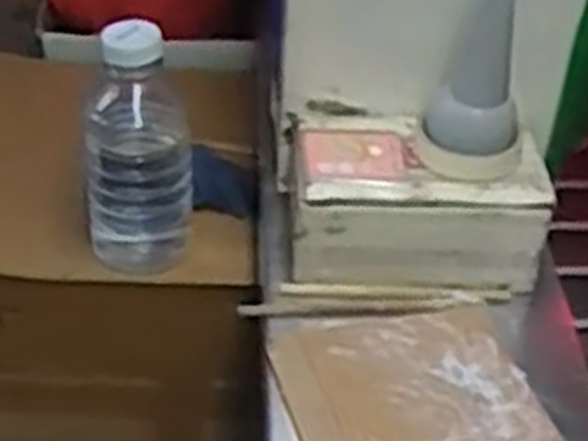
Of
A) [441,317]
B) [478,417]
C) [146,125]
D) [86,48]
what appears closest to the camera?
[478,417]

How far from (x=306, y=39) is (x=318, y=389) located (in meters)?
0.290

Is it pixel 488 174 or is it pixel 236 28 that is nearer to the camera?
pixel 488 174

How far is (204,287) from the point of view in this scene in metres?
1.075

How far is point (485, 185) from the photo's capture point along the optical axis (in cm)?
91.4

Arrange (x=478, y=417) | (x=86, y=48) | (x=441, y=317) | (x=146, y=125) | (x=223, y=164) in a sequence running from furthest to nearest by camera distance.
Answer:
1. (x=86, y=48)
2. (x=223, y=164)
3. (x=146, y=125)
4. (x=441, y=317)
5. (x=478, y=417)

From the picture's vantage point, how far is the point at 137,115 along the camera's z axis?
3.353 feet

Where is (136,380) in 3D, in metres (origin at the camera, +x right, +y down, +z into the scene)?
(-0.158, 0.160, 1.165)

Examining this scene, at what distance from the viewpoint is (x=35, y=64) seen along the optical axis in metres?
1.300

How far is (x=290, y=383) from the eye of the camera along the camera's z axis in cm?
85.2

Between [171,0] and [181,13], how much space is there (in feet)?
0.060

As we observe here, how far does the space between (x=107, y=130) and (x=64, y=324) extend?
0.215 m

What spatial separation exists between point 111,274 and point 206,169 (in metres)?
0.148

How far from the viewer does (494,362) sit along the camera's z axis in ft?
2.893

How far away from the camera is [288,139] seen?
1.025m

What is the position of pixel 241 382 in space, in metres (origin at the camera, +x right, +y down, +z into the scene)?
(-0.052, 0.160, 1.162)

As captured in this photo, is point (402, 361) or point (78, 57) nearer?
point (402, 361)

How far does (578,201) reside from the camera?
119.5 cm

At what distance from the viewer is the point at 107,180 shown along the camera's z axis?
104.5cm

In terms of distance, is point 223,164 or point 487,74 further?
point 223,164

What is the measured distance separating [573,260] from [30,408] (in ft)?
1.841

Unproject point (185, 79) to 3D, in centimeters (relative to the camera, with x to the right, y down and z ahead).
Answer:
(-12.5, -16.1, 133.3)

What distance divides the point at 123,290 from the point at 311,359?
0.877ft
